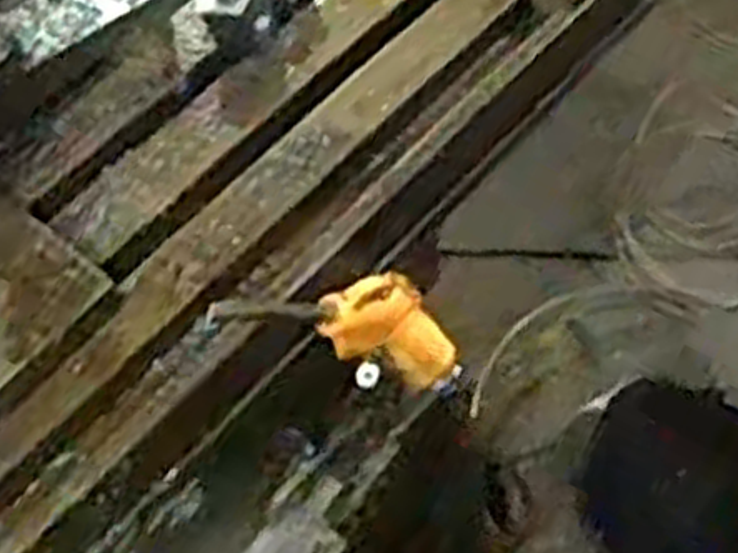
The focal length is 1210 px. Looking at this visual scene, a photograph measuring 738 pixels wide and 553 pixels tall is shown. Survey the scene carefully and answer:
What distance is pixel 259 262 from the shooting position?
0.554 metres

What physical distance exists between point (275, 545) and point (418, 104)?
0.239m

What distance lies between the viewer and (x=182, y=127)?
0.579 meters

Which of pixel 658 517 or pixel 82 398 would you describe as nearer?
pixel 82 398

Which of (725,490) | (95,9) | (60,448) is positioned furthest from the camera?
(725,490)

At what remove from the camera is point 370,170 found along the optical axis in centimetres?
58.3

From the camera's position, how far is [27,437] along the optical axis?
1.698 feet

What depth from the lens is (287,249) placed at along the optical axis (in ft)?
1.837

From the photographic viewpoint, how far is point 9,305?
52.4cm

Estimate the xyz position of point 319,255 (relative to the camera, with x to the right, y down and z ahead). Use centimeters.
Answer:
(-2.2, -1.0, 56.2)

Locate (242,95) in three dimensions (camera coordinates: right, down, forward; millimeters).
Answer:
(-61, -87, 589)

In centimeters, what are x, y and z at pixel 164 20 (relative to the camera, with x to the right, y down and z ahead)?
(-10.0, -12.6, 60.0)

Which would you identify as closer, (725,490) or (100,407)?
(100,407)

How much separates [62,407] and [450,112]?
22.6cm

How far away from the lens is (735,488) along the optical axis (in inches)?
27.35

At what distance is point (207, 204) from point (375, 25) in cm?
12.8

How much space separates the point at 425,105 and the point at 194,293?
0.481ft

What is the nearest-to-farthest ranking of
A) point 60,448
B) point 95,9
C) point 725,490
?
1. point 60,448
2. point 95,9
3. point 725,490

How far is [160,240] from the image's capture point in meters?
0.551

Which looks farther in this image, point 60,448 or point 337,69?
point 337,69

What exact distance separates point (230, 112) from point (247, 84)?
1.9cm

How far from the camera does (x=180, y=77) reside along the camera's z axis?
605mm

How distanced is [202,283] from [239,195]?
4.6cm
